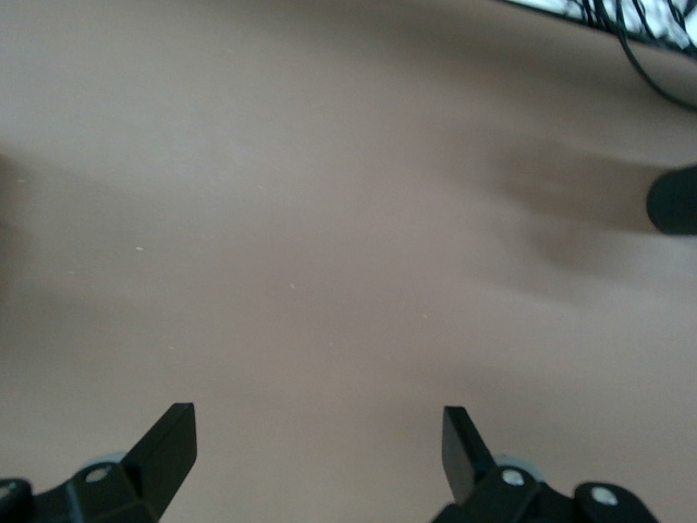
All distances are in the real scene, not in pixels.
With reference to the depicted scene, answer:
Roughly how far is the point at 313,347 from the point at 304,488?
0.21 metres

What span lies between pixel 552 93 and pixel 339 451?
0.59 meters

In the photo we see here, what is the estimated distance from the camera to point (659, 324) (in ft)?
1.96

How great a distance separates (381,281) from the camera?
1.950 feet

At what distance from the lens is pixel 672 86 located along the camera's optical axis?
57.1 centimetres

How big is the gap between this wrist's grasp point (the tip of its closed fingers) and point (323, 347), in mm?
443

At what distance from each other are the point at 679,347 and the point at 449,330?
0.33 meters

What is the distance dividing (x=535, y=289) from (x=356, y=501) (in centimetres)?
40.5

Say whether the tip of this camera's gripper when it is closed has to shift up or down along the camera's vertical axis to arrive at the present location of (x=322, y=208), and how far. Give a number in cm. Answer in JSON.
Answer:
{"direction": "up", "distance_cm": 13.5}

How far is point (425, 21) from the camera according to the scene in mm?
567

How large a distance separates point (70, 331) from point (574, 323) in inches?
28.44

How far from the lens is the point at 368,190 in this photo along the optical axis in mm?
585

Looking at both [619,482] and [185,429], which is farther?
[619,482]

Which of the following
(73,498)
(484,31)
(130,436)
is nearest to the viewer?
(73,498)

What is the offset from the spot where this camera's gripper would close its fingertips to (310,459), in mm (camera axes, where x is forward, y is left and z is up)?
(450, 48, -227)

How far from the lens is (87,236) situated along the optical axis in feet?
1.93

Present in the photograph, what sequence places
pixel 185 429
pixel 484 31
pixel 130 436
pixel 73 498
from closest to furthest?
pixel 73 498 → pixel 185 429 → pixel 484 31 → pixel 130 436

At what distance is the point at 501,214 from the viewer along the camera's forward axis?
587 mm

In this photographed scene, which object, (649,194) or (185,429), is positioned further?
(649,194)

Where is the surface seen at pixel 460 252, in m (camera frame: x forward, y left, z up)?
(0.591, -0.153, 0.015)

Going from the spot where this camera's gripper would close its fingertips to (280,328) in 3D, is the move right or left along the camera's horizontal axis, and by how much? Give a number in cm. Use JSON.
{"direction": "left", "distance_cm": 9.0}

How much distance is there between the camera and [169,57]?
571 millimetres

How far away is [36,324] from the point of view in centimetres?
59.8

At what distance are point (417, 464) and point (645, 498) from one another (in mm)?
341

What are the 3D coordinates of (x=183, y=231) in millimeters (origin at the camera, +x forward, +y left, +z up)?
(589, 235, 44)

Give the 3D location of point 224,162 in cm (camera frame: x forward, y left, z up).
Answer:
(58.2, 17.5, 13.9)
